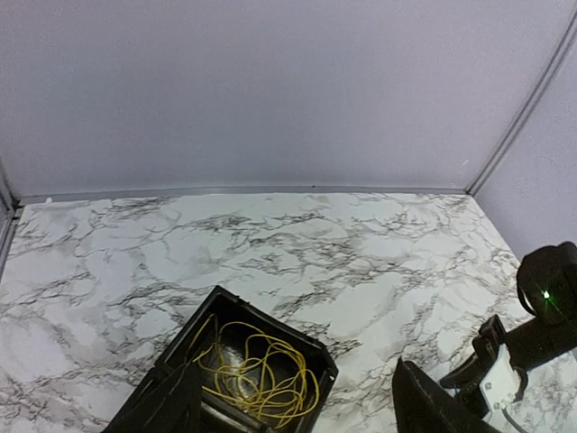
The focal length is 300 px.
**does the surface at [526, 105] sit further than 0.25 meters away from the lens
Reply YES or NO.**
YES

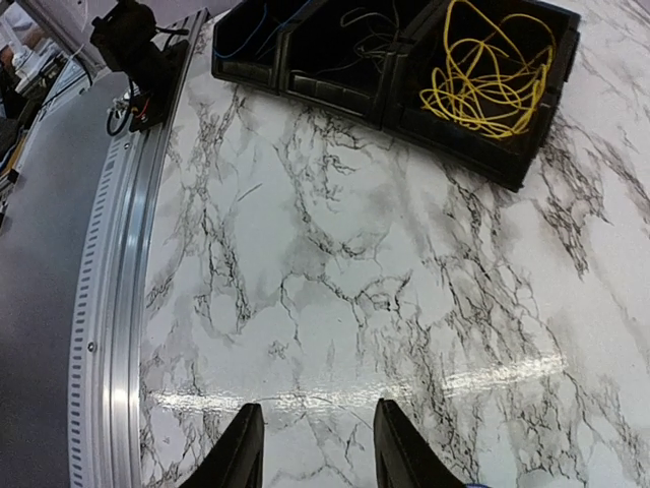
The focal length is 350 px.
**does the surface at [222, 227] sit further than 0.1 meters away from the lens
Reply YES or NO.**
YES

